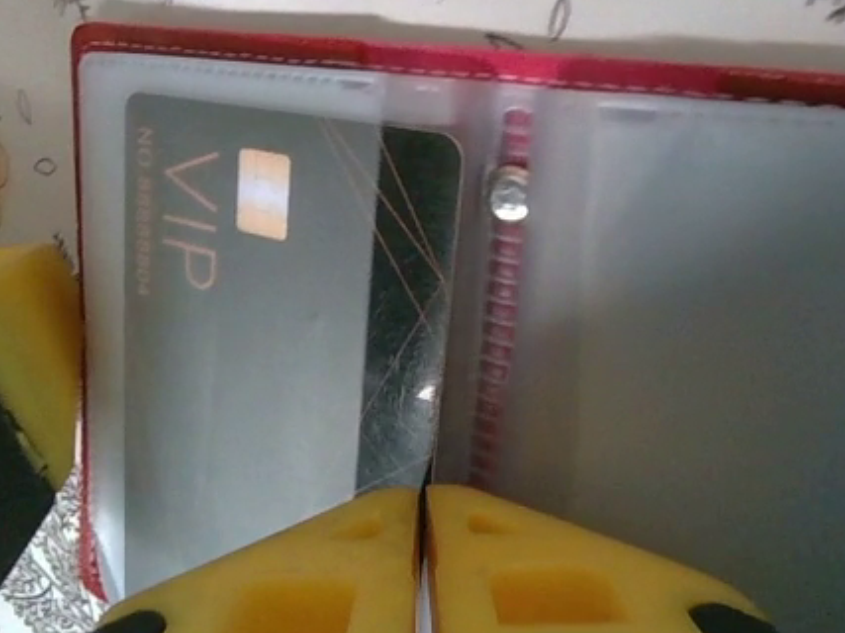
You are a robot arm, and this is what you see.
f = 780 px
Is the whole card holder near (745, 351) on the gripper's right or left side?
right

